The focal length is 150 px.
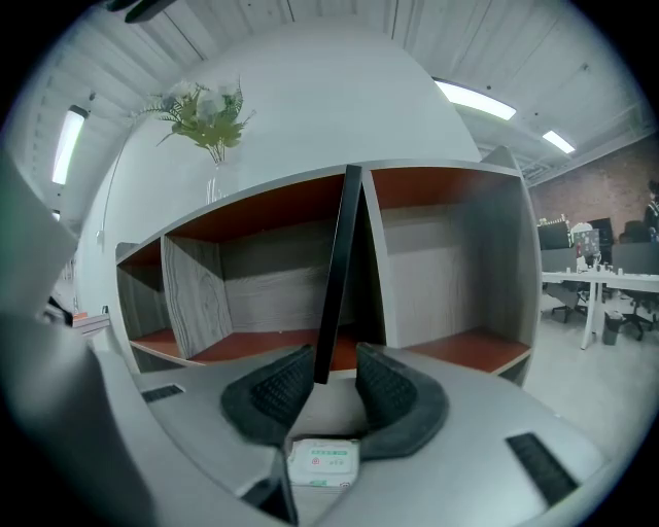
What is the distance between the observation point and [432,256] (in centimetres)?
26.5

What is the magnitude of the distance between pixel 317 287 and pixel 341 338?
0.108 m

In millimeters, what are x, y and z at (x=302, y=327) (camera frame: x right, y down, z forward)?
(-55, 131, 305)

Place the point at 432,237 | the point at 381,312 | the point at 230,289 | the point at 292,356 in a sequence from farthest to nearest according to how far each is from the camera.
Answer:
the point at 230,289, the point at 432,237, the point at 381,312, the point at 292,356

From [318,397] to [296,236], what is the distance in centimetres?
37.7

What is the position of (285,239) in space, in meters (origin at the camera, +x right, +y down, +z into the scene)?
(-0.086, -0.048, 0.299)

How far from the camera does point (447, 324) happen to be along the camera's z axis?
0.865ft

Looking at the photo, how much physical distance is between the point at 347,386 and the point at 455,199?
1.482 feet

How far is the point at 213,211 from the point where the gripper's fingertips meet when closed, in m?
0.193

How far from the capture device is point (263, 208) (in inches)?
7.63

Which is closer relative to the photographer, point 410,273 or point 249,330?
point 410,273

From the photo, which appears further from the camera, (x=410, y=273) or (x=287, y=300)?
(x=287, y=300)

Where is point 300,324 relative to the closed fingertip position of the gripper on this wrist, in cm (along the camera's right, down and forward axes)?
(-5.3, 7.2, 19.9)

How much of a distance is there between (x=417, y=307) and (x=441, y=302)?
0.053 metres

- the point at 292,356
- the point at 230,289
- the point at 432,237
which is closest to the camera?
the point at 292,356

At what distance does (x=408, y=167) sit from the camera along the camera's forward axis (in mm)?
139

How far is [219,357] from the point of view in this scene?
201 mm

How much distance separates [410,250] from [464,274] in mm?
135

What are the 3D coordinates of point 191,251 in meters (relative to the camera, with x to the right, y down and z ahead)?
(-0.252, -0.022, 0.230)

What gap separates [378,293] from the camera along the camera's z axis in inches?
6.31

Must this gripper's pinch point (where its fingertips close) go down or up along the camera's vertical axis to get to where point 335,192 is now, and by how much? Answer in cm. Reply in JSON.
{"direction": "up", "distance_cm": 14.3}

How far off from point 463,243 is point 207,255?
521mm

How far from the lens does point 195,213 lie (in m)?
0.167

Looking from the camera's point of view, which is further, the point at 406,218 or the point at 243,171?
the point at 243,171

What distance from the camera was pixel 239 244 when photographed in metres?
0.302

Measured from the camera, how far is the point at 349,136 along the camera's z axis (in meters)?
0.310

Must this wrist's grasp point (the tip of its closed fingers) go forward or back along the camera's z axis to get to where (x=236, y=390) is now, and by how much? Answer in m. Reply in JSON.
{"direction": "back", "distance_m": 0.061}
